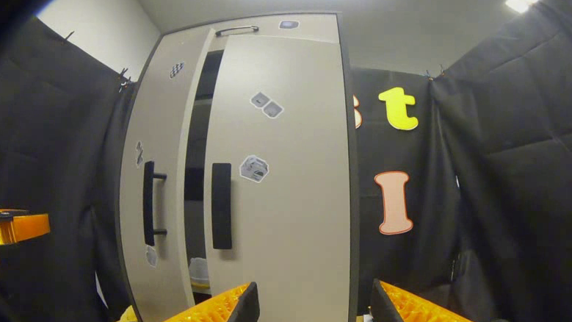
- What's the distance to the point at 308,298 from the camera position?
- Around 34.7 cm.
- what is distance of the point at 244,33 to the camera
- About 50.6 cm.
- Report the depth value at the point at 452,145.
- Approximately 91.0 cm.
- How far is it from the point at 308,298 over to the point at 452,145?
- Estimated: 101.5 cm.
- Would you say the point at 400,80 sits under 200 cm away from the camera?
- Yes
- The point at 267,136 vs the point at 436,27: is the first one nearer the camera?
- Yes
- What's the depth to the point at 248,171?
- It's 38.1 cm away.
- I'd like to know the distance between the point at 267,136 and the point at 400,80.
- 109.5 cm or so.
